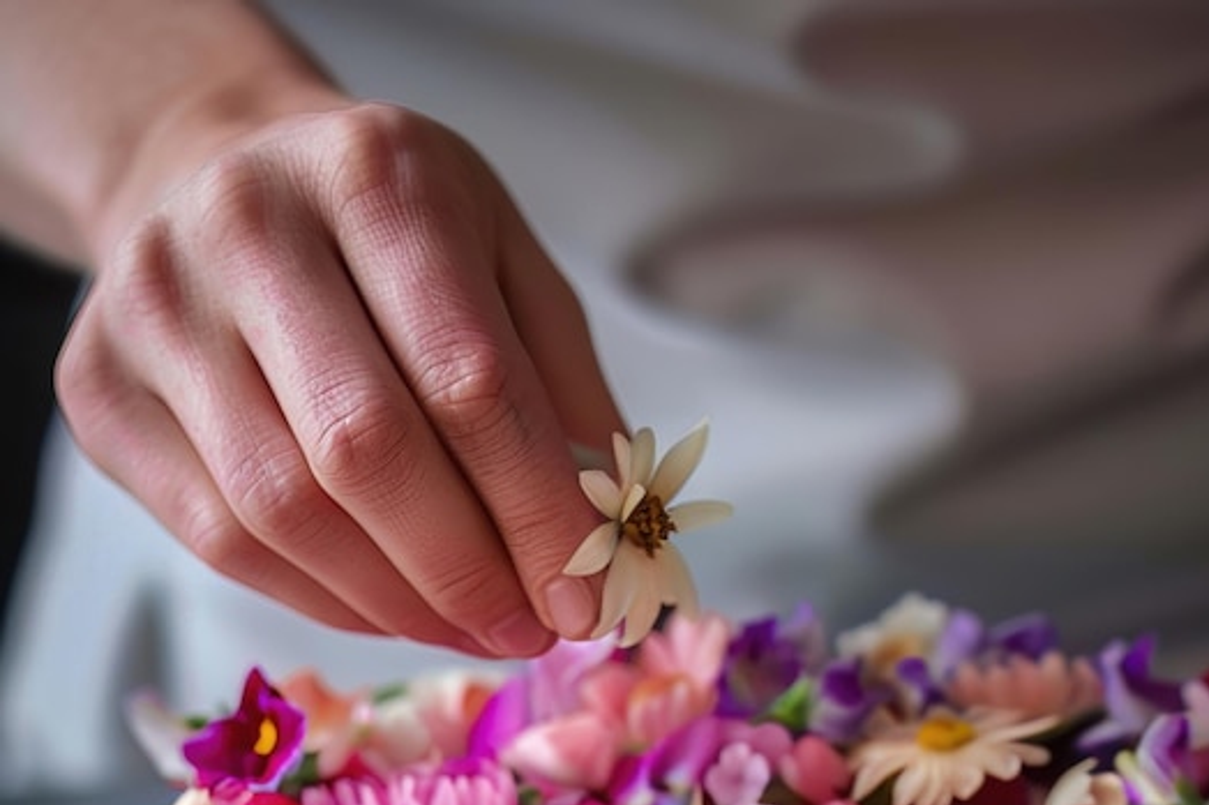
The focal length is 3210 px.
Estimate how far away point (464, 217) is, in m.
0.612
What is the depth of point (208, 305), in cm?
61.5
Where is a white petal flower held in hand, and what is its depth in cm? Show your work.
Pixel: (642, 531)
Endpoints: (624, 644), (649, 427)
Span in pixels = √((649 − 624)² + (644 − 427)²) = 218 px
True span ≈ 4.2 cm
Depth = focal length × true span / span in pixels = 3210 × 4.2 / 218 = 61.8 cm
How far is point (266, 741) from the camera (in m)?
0.662
